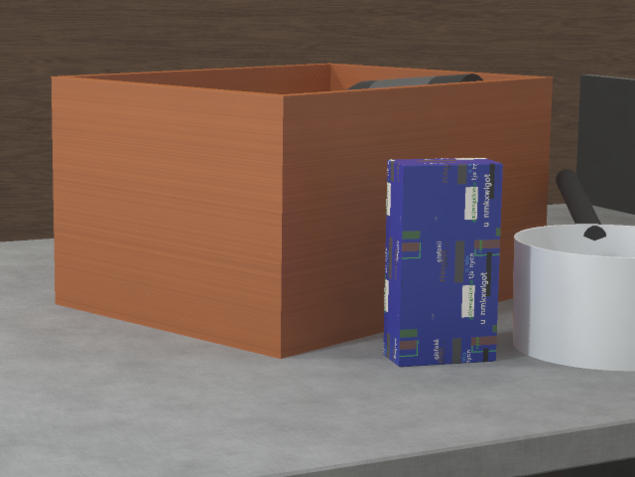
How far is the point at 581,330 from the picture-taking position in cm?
122.7

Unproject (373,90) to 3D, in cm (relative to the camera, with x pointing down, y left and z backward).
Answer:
(-12.8, -4.9, -129.4)

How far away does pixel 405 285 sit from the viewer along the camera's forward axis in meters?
1.214

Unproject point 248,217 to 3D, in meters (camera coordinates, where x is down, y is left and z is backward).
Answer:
(-0.018, 0.058, -1.252)

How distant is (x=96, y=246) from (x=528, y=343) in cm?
41.4

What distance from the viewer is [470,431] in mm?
1053

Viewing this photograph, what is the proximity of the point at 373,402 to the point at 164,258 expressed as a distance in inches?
11.60

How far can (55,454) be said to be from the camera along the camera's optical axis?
0.989 m

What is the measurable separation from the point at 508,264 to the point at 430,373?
1.006 feet

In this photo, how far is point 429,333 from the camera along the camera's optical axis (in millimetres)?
1227

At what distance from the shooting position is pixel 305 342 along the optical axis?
1.268m

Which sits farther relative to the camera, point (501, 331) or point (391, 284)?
point (501, 331)

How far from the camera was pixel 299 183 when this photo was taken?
123.7 cm

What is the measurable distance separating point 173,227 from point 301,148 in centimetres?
15.5

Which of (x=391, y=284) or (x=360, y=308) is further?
(x=360, y=308)

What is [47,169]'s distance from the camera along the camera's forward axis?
432.1 cm

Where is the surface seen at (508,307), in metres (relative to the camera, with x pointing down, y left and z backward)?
(0.068, -0.187, -1.457)

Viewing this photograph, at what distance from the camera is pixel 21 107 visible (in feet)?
14.034

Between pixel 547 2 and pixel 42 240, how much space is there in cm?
300.3

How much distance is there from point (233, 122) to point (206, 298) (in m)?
0.159
